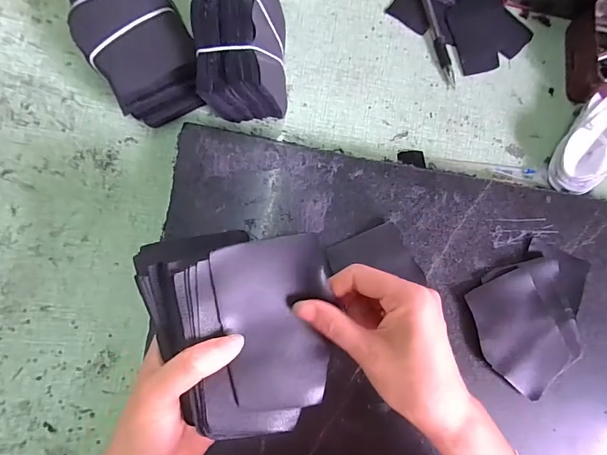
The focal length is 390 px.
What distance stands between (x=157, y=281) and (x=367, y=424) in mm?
215

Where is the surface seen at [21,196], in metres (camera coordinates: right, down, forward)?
(-0.233, -0.024, 0.358)

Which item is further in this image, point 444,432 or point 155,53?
point 155,53

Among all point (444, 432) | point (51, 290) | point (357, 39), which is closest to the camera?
point (444, 432)

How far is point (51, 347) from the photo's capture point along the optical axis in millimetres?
339

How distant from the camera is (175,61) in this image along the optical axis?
333mm

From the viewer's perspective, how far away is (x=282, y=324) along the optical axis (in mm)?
258

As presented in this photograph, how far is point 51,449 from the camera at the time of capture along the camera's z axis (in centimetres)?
32.9

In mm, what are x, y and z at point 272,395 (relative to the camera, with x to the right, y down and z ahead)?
(-19, 111, 249)

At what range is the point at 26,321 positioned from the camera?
1.120 feet

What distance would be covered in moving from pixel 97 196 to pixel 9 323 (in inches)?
4.86

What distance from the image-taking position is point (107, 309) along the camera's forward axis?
1.139 feet

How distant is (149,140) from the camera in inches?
14.69

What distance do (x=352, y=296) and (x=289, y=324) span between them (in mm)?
52

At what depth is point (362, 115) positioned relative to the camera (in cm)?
39.4

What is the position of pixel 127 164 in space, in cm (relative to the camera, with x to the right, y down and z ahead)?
(-15.3, -5.4, 36.8)

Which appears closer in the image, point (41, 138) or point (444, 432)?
point (444, 432)

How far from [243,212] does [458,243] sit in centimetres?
20.1

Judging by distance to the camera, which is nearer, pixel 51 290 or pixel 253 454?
pixel 253 454

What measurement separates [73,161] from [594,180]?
1.631 feet

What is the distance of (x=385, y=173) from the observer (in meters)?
0.359

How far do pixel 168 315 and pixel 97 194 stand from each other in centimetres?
17.0

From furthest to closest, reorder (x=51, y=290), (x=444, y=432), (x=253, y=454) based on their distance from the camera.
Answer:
(x=51, y=290), (x=253, y=454), (x=444, y=432)
